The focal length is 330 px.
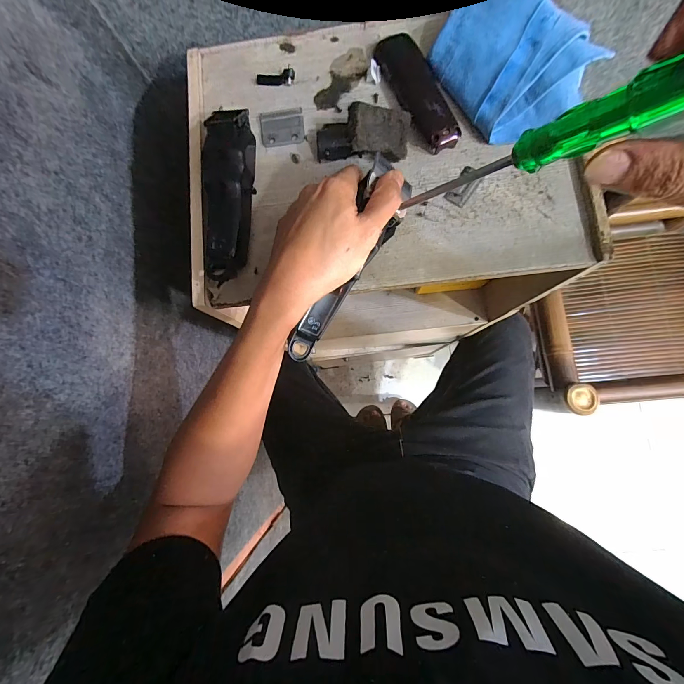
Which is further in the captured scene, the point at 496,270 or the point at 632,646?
the point at 496,270

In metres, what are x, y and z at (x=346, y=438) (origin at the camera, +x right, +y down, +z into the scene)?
(0.008, 0.176, 0.590)

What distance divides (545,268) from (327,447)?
43.5 centimetres

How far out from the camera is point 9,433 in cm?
27.1

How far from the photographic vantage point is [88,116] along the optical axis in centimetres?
39.9

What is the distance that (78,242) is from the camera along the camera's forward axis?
1.174ft

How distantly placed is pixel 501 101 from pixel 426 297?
0.32 meters

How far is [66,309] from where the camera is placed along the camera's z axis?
33.4cm

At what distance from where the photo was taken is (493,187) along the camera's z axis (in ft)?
1.06

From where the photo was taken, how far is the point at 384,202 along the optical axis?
252 millimetres

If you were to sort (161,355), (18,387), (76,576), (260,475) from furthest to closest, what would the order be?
(260,475), (161,355), (76,576), (18,387)

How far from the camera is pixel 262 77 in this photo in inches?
13.82

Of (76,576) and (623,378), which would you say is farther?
(623,378)

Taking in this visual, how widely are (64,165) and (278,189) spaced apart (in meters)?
0.24

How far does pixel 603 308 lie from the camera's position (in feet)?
2.84

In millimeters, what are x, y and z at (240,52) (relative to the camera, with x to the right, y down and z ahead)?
(-114, -327, 367)

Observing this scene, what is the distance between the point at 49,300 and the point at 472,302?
1.920ft

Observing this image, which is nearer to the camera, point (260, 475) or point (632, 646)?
point (632, 646)

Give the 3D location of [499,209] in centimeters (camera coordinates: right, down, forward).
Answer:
(15.5, -13.0, 31.9)

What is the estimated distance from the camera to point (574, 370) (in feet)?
2.38

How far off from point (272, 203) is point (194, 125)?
0.12 m

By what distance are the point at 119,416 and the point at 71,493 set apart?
0.10m

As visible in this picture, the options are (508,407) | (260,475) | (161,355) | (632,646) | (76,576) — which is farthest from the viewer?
(260,475)
